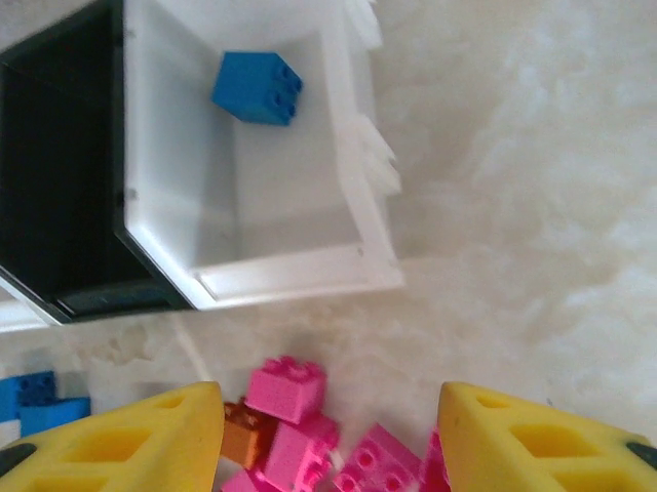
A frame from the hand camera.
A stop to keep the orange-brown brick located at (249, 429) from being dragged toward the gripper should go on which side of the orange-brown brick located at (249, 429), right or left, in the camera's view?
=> right
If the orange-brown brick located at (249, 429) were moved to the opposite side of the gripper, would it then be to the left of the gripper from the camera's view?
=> no
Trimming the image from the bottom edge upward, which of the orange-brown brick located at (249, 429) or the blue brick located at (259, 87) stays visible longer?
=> the blue brick
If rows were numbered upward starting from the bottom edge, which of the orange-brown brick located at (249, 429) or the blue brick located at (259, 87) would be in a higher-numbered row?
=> the blue brick
